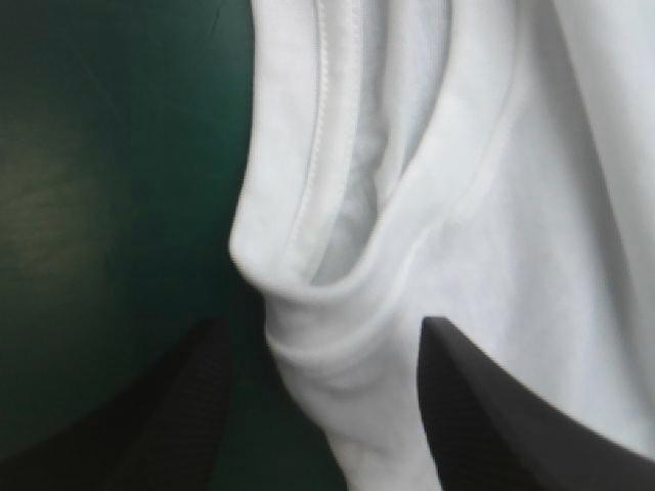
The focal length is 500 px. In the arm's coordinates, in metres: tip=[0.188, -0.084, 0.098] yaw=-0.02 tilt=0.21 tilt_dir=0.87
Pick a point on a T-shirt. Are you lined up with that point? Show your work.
T-shirt: pixel (338, 257)
Going straight down, the gripper lands at: (321, 327)
Error right in the picture ~ 0.005 m
Error up in the picture ~ 0.017 m
Picture right, in the arm's axes = (cos(yaw), sin(yaw)) = (cos(-0.02), sin(-0.02)) = (1.000, -0.020)
Picture up, in the arm's axes = (-sin(yaw), cos(yaw)) = (0.020, 1.000)
Move = error right * picture right + error up * picture up = 0.005 * (1.000, -0.020) + 0.017 * (0.020, 1.000) = (0.005, 0.017) m
Goal = tip + move = (0.188, -0.084) + (0.005, 0.017) = (0.193, -0.067) m
Distance to move = sqrt(0.005**2 + 0.017**2) = 0.018 m
Lined up (within 0.02 m)? 0.018 < 0.02, so yes
